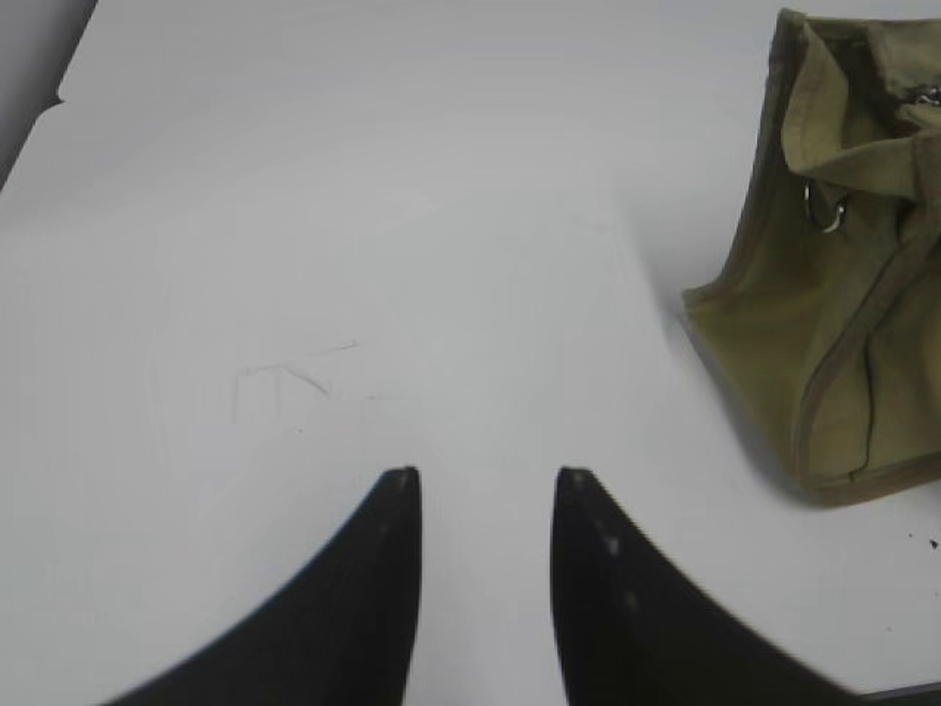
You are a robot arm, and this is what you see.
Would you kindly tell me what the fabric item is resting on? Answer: The fabric item is on the white surface.
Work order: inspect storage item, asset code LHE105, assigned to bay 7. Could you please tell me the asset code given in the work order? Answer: LHE105
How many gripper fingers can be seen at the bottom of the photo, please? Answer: Two gripper fingers
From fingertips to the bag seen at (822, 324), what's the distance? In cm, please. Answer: 24.8 cm in a straight line.
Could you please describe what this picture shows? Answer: A robot's dark gripper fingers are above a scuffed white surface, with an olive-green fabric item with a metal hook or ring at the right edge.
